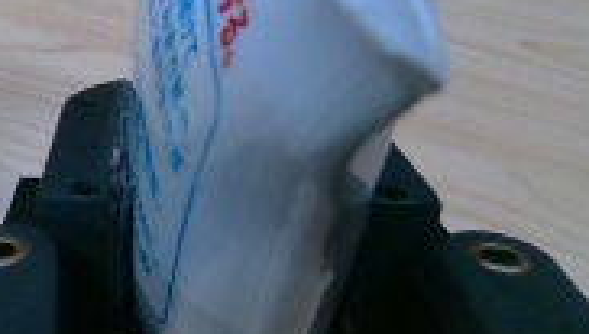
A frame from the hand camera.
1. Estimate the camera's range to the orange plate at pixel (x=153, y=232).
This image doesn't seem to have an orange plate in it.
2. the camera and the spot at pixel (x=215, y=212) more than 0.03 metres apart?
yep
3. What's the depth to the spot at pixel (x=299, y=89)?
0.059 metres
